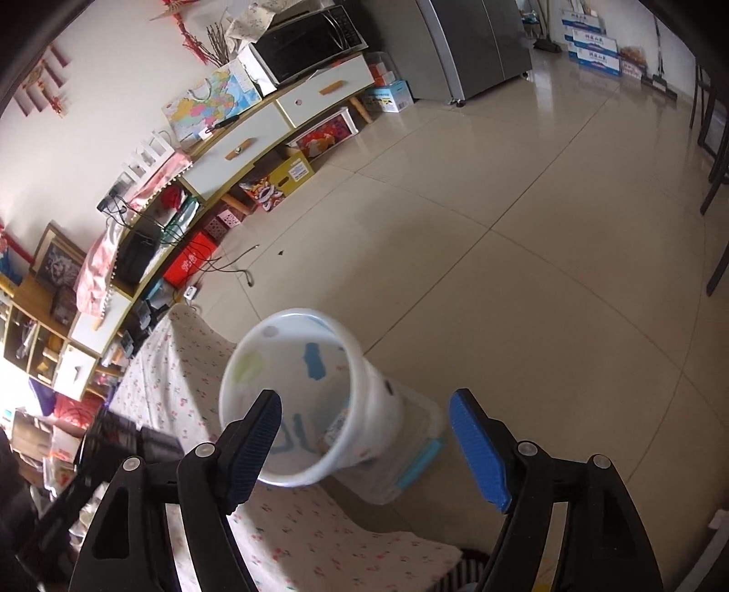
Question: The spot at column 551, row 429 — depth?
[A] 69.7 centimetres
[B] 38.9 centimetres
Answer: B

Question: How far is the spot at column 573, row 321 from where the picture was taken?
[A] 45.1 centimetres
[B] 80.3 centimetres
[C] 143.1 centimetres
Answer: A

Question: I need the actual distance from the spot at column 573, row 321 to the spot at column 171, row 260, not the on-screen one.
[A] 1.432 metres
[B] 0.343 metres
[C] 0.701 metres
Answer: A

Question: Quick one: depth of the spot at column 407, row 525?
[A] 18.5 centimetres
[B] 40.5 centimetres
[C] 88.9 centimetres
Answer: B

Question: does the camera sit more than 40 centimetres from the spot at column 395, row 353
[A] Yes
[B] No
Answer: A

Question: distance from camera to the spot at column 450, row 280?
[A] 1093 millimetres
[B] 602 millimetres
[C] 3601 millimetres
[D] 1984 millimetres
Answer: B

